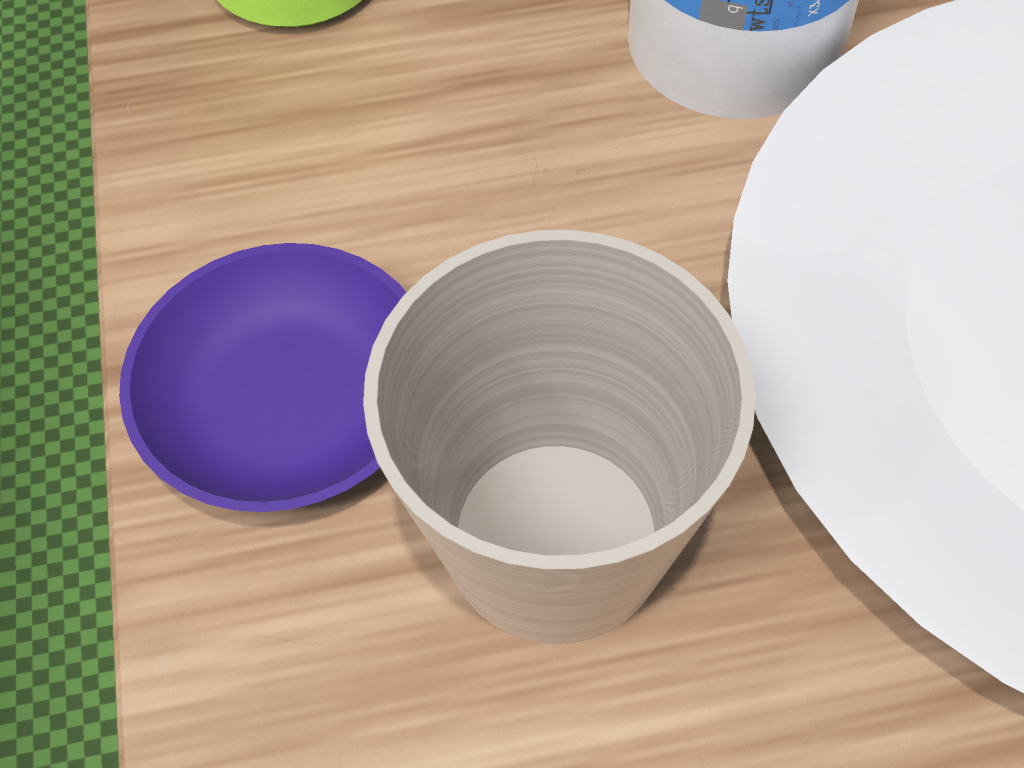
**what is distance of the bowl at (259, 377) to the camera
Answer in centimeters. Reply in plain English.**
The camera is 37.6 centimeters from the bowl at (259, 377).

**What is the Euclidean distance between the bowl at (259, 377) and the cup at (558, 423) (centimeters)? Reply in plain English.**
Somewhere around 9.2 centimeters.

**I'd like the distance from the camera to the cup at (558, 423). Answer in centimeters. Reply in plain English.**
I'd say 35.3 centimeters.

